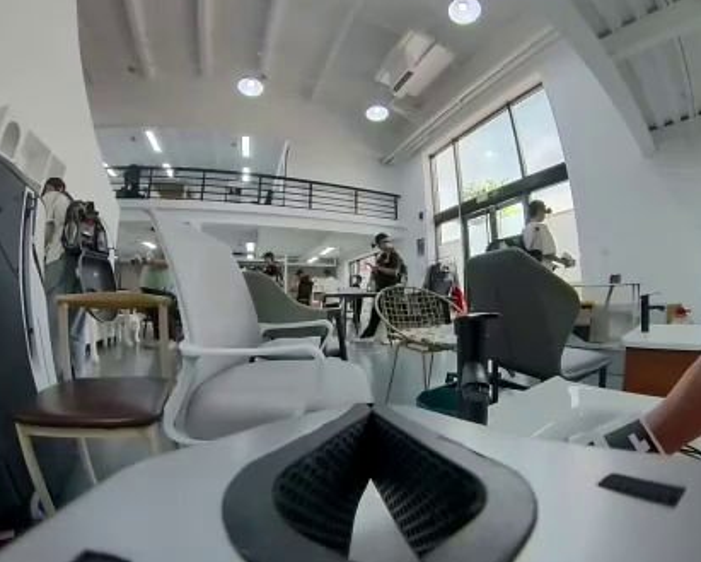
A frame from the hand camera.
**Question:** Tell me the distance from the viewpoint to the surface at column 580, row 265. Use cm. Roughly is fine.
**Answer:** 286

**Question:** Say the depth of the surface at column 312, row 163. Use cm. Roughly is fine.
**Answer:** 614

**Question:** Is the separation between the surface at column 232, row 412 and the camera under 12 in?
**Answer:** No

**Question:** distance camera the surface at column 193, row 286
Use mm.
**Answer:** 545

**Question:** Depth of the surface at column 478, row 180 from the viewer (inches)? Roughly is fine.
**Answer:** 194

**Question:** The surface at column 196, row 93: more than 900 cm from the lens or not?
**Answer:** No

